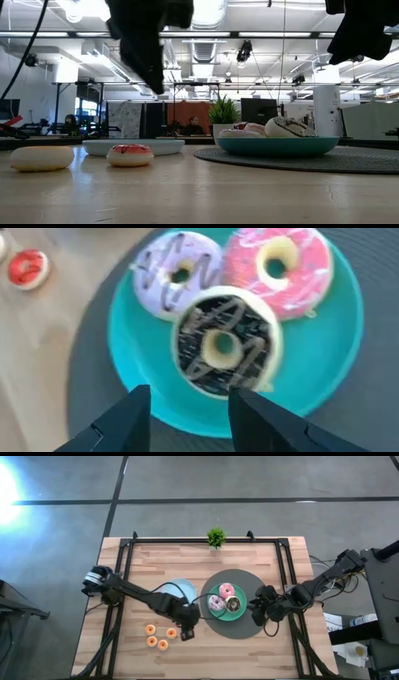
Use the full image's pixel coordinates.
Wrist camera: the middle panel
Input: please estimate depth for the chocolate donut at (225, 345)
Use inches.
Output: 9.1 inches
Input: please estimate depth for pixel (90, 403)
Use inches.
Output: 10.9 inches
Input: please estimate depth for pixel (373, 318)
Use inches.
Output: 10.1 inches
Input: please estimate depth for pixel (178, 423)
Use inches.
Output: 9.2 inches
